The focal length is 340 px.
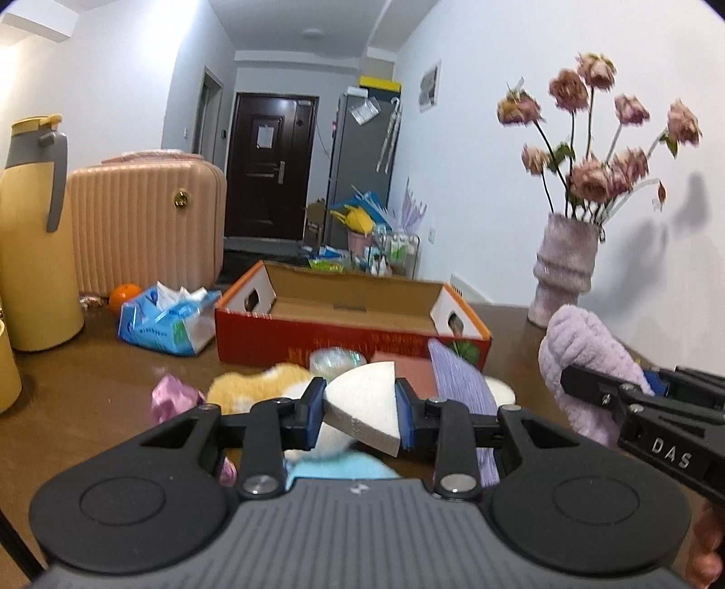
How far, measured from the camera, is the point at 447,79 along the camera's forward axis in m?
1.710

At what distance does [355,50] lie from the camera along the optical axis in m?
3.339

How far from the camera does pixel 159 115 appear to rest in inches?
79.52

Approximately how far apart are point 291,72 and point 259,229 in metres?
2.288

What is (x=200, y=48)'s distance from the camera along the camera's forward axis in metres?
2.274

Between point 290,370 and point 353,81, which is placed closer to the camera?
point 290,370

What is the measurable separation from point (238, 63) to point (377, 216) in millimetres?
3316

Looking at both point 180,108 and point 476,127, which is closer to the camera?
point 476,127

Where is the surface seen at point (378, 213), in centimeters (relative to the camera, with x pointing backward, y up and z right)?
(-244.1, 65.6, 12.6)

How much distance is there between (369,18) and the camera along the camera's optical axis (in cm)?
245.9

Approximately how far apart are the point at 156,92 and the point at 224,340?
2739mm

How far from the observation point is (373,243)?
2366 millimetres

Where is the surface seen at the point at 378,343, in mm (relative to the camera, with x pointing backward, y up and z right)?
(-376, -45, 20)

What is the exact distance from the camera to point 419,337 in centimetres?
37.5

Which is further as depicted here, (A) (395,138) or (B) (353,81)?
(B) (353,81)

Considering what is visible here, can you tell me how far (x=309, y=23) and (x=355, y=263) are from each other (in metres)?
2.700

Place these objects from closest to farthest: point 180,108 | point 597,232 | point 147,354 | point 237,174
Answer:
point 147,354
point 597,232
point 180,108
point 237,174

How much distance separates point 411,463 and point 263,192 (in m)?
4.657

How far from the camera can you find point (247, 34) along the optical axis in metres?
2.909

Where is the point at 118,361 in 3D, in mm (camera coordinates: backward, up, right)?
(-337, -73, -301)

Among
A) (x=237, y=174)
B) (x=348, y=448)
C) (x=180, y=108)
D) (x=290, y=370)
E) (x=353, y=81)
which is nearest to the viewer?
(x=348, y=448)

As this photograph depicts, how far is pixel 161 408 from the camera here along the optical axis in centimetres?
22.4

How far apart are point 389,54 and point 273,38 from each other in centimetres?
143.7
